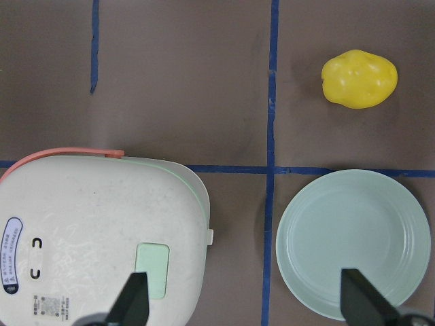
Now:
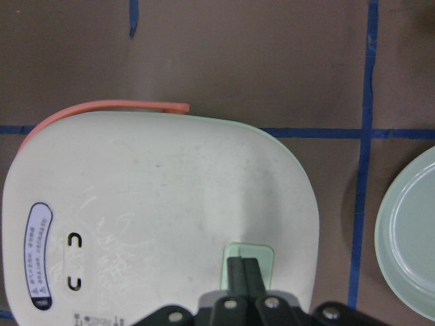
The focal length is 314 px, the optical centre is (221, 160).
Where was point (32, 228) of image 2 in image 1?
[7, 235]
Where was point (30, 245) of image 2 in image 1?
[5, 247]
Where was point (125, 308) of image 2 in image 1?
[70, 289]
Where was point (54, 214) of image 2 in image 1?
[24, 225]
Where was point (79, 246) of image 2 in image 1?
[40, 247]
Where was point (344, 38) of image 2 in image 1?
[252, 100]
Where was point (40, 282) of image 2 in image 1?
[10, 273]
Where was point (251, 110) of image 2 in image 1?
[184, 151]
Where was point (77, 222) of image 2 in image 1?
[39, 230]
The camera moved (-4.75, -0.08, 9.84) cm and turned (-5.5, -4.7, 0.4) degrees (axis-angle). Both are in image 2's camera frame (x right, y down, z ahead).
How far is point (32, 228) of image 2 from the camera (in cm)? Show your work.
Same point in image 1: (7, 235)
Lens distortion: small
With the camera's turn undone = (7, 235) rotated by (5.5, 4.7, -0.4) degrees = (46, 202)
Parallax in y = 202 − 228 = -26 px
Pixels from centre = 202 − 160 = 42 px
Depth = (focal length × move down − pixels from centre × move ahead) / parallax = (314 × (-0.08) − 42 × 9.84) / (-26) = (-25.12 − 413.28) / (-26) = -438.4 / (-26) = 16.9 cm
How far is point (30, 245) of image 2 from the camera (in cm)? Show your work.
Same point in image 1: (5, 247)
Lens distortion: small
With the camera's turn undone = (5, 247) rotated by (5.5, 4.7, -0.4) degrees = (45, 213)
Parallax in y = 213 − 245 = -32 px
Pixels from centre = 213 − 160 = 53 px
Depth = (focal length × move down − pixels from centre × move ahead) / parallax = (314 × (-0.08) − 53 × 9.84) / (-32) = (-25.12 − 521.52) / (-32) = -546.64 / (-32) = 17.1 cm
